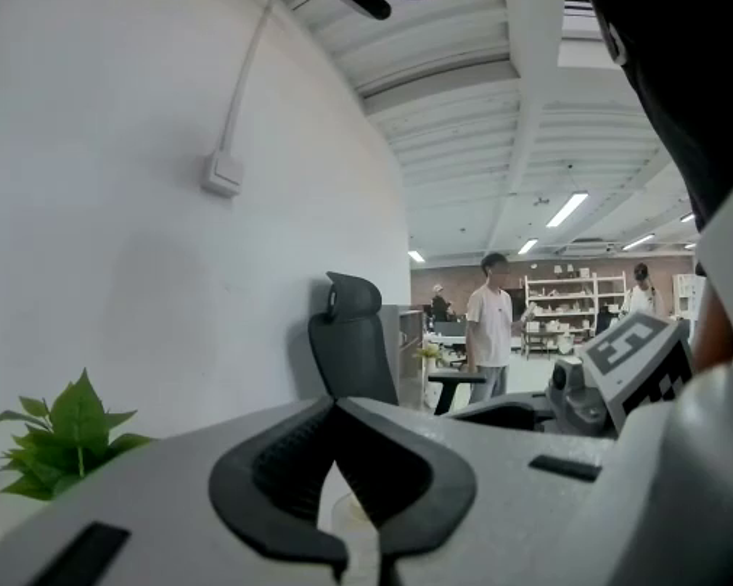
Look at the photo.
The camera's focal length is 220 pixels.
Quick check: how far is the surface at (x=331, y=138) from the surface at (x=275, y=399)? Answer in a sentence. They're about 113.6 centimetres apart.
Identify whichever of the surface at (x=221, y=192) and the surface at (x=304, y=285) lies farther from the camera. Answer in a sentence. The surface at (x=304, y=285) lies farther out.
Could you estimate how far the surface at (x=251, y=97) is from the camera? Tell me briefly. 48.2 centimetres, roughly.
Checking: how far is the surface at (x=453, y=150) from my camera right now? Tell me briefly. 214.1 centimetres, roughly.
